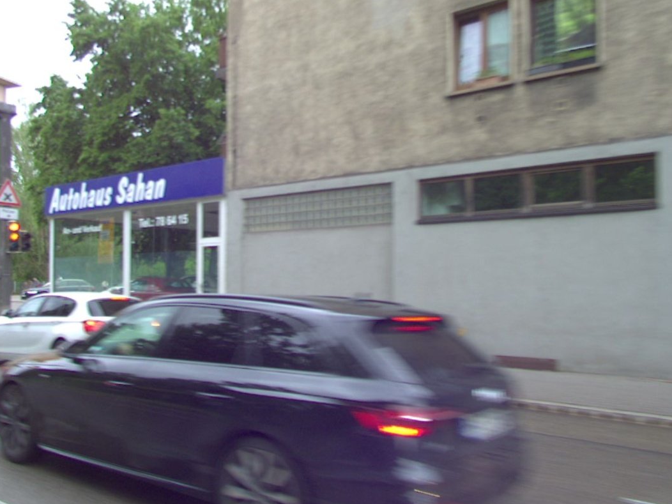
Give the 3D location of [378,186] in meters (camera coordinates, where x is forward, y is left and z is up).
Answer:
(13.36, -0.86, 1.32)

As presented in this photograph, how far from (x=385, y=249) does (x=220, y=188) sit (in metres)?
4.89

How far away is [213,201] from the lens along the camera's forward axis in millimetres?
15999

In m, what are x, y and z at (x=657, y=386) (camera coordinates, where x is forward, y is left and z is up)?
(9.72, -4.72, -1.93)

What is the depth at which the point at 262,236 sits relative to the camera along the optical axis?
1504cm

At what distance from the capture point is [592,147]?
35.6 ft

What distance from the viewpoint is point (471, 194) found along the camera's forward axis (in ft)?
42.9

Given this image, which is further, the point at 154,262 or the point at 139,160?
the point at 154,262

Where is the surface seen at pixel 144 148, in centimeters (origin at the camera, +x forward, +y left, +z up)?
(2553, 782, 411)

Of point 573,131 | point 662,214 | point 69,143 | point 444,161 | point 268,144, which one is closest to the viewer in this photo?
point 662,214

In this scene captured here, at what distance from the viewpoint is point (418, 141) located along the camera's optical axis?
12.7 metres

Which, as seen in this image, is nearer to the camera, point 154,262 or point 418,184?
point 418,184

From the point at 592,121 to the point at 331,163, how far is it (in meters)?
5.25

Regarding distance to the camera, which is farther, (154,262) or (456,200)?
(154,262)

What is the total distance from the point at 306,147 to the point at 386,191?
7.45ft

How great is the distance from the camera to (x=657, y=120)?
10.3 metres

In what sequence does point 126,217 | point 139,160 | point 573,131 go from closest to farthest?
point 573,131, point 126,217, point 139,160

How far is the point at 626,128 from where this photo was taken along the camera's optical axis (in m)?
10.6

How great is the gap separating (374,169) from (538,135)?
10.8 feet

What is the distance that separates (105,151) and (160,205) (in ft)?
35.3

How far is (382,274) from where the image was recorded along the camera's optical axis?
1310 cm

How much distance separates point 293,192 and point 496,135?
4753mm

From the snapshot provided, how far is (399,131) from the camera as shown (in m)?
13.0
